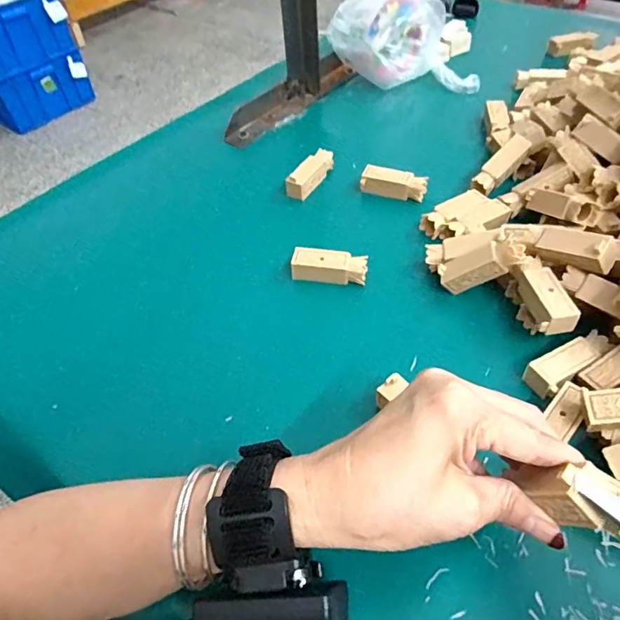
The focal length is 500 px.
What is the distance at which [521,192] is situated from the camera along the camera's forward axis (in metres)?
0.43

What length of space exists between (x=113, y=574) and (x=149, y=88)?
90.98 inches

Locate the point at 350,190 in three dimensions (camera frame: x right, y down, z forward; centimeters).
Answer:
(4.0, -12.0, 49.8)

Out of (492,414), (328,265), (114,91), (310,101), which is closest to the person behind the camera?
(492,414)

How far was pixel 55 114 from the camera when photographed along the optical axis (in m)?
2.08

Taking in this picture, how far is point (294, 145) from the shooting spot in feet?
1.84

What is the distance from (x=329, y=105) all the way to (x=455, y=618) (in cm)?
54.9

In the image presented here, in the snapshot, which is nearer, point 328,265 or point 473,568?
point 473,568

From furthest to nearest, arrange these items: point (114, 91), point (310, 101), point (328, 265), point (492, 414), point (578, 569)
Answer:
point (114, 91)
point (310, 101)
point (328, 265)
point (578, 569)
point (492, 414)

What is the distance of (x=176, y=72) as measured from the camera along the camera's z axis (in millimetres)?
2237

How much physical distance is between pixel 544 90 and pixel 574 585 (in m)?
0.48

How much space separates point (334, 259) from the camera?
0.40 metres

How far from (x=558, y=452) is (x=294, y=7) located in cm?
52.1

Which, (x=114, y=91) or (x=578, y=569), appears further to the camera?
(x=114, y=91)

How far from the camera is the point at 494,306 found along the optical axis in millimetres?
386

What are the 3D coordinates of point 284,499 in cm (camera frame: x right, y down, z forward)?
(-1.1, 8.2, 21.4)

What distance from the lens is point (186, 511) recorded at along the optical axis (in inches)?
9.02

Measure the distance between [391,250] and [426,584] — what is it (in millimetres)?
262

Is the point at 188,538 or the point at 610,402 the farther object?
the point at 610,402

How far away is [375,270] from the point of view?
41.9cm

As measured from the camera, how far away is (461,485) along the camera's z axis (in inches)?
8.40

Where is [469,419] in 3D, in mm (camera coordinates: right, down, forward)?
(68, 47, 212)

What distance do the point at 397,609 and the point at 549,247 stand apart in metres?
0.26
